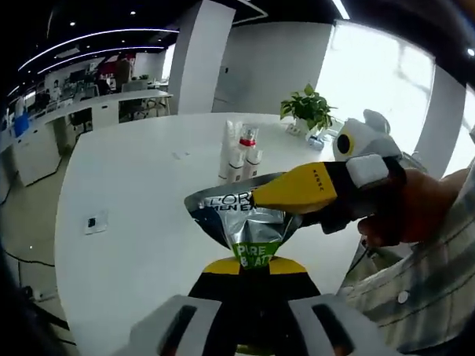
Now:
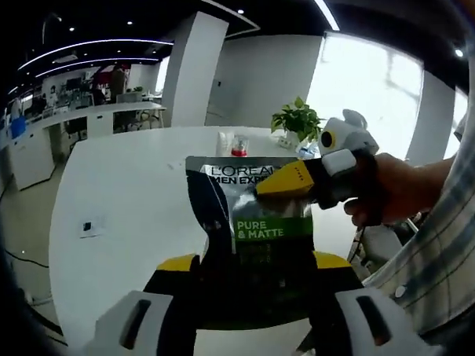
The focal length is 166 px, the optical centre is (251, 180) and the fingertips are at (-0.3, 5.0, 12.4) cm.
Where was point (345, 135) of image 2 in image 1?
[367, 141]
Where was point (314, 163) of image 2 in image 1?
[337, 169]
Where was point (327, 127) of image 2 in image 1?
[344, 129]
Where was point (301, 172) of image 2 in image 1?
[320, 179]
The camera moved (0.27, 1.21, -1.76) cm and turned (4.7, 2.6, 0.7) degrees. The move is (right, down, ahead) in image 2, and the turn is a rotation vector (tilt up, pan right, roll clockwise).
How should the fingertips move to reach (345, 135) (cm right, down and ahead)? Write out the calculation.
Match in image 1: (367, 141)
Lens distortion: too large to triangulate
Depth by eye ≈ 16.9 cm
Right of the camera ≈ 11.2 cm
Down from the camera ≈ -5.3 cm
Offset = (right, down, depth) - fingertips = (11.2, -5.3, 16.9) - (-0.3, 5.0, 12.4) = (11.5, -10.3, 4.5) cm
Between the fingers? no
